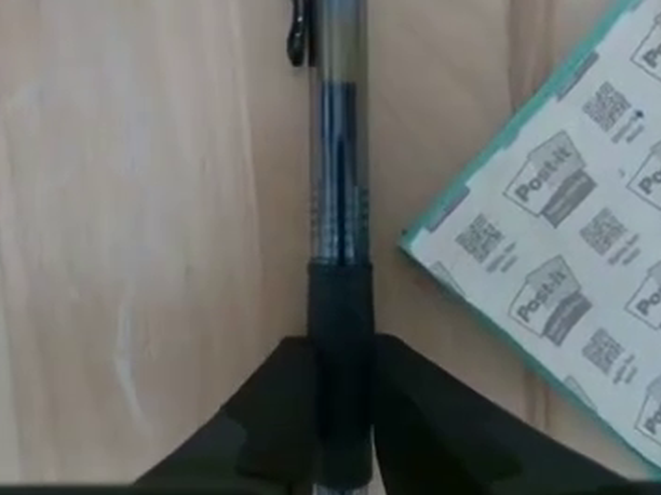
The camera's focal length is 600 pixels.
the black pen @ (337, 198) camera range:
0.10 metres
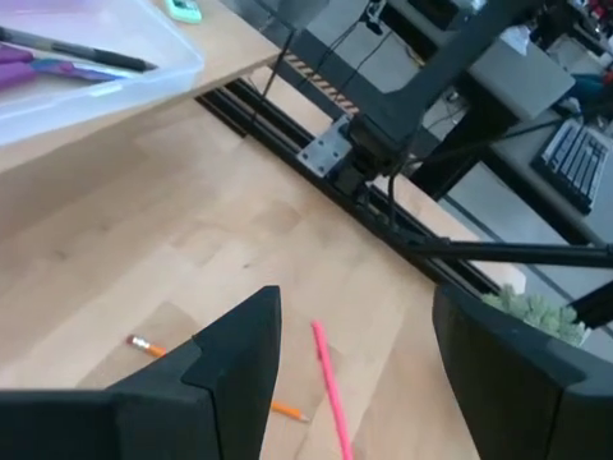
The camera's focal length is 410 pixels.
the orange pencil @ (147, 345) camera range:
0.38 metres
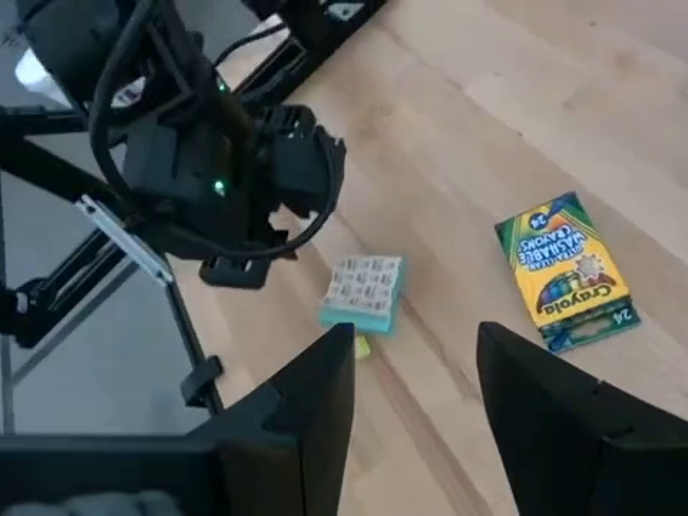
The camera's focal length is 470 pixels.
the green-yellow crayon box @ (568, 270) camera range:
0.35 metres
